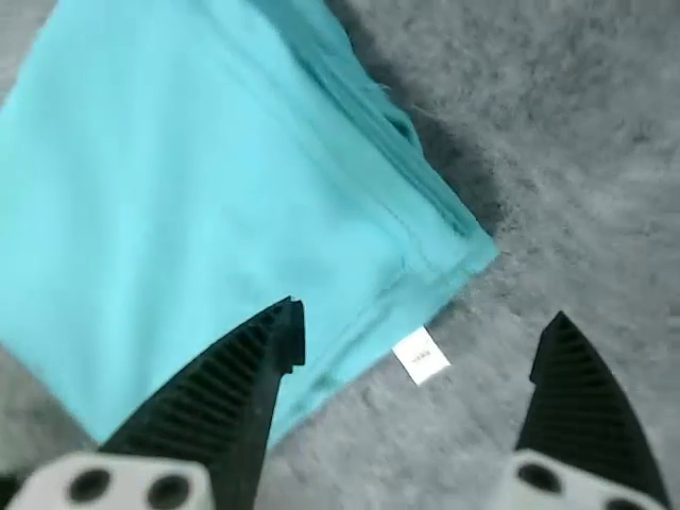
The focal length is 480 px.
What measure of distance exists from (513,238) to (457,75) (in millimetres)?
53

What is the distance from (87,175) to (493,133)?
14.3cm

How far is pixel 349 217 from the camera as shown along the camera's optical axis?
15.8cm

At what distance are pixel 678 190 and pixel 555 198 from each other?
0.033 m

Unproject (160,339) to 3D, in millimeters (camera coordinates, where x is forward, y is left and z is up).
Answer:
(192, 69, -36)

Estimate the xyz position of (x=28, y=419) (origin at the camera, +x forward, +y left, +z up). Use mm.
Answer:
(224, 142, -79)

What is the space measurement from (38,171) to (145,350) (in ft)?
0.260

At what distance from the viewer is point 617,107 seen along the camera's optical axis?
0.450 feet

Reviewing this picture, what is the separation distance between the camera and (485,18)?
0.138 metres

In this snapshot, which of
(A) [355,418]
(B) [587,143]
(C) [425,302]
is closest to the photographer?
(B) [587,143]

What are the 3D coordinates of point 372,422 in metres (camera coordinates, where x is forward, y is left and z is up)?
(0.185, -0.015, -0.066)

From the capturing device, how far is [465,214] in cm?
14.8

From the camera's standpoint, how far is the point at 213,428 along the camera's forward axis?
8.8 centimetres

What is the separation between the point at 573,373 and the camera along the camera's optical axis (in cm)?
9.9

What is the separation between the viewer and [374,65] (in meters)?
0.149

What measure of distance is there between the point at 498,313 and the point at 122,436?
121 millimetres

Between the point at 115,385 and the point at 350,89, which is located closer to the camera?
the point at 350,89

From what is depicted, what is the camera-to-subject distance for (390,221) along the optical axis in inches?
6.07

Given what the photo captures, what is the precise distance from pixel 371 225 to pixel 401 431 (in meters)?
0.083

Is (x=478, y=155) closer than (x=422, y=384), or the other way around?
(x=478, y=155)

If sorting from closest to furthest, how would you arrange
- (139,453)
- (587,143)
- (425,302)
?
(139,453), (587,143), (425,302)

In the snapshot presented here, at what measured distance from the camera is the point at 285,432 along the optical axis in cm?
19.3

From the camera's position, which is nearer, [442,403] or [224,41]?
[224,41]
